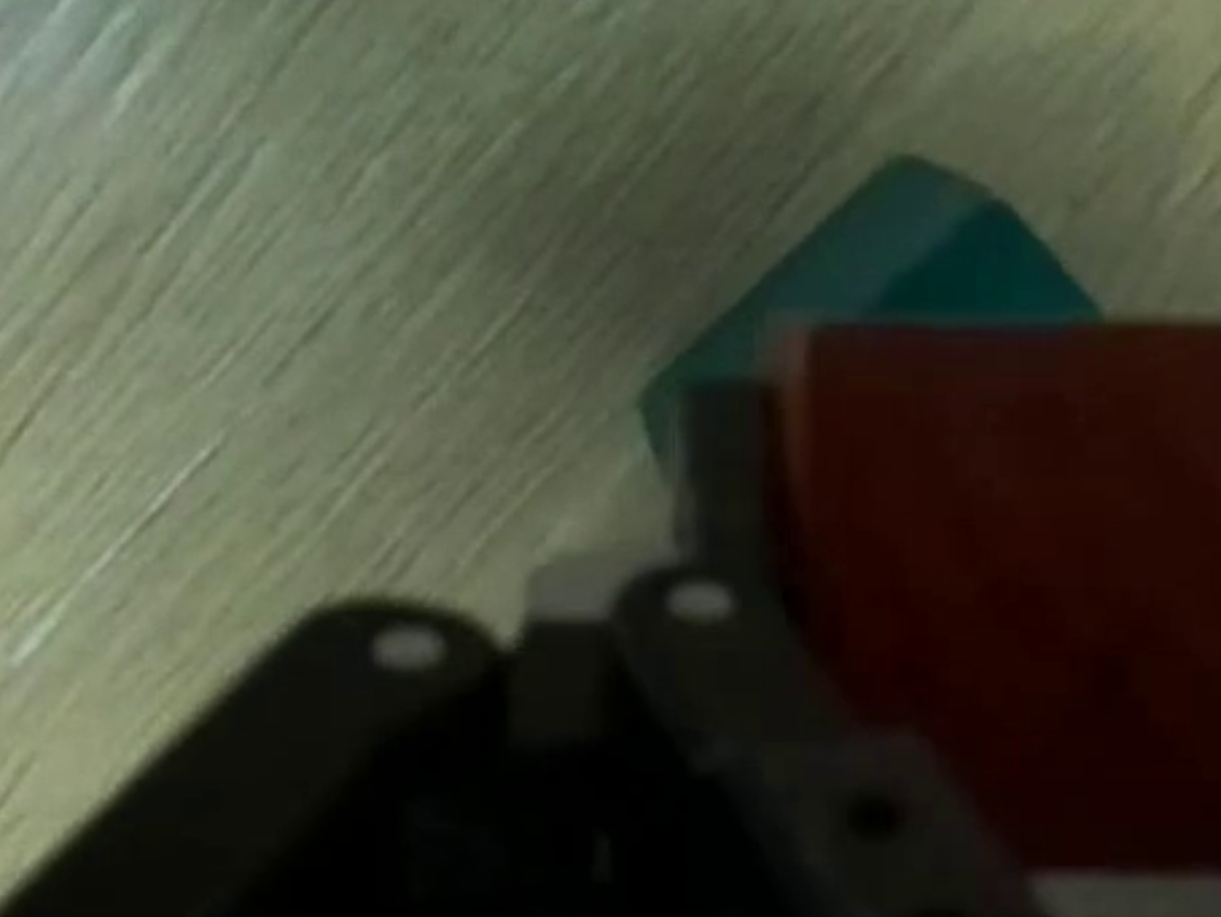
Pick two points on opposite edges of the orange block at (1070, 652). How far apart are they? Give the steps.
Real size ≈ 3.8 cm
Endpoints: (1070, 326), (1070, 869)
Size in pixels = 869 - 326 = 543 px
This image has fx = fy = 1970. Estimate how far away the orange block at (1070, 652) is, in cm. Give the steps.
Depth = focal length · real size / size in pixels = 1970 · 3.8 / 543 = 13.8 cm
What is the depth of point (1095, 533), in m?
0.140
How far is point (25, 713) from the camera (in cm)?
27.1
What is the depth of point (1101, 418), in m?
0.142
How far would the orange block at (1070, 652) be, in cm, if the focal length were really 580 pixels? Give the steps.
Depth = focal length · real size / size in pixels = 580 · 3.8 / 543 = 4.1 cm
